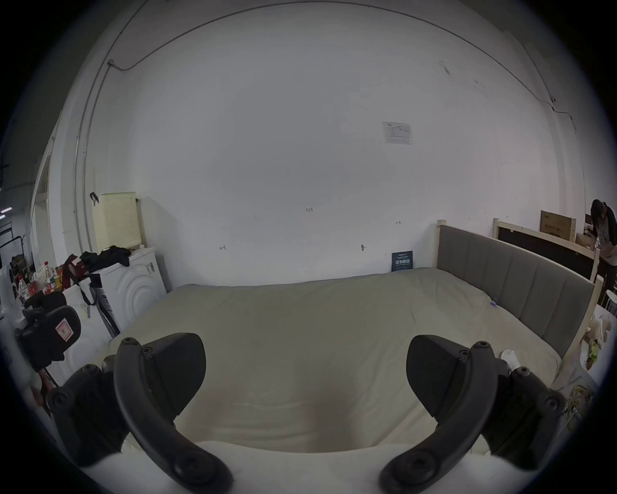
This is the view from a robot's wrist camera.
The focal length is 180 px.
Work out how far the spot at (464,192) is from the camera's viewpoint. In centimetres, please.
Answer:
109.7cm.
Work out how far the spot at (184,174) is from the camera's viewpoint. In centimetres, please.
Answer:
108.3cm.
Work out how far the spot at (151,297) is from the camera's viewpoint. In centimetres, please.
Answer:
99.6cm.
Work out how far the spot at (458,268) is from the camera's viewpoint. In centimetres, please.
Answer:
88.7cm.
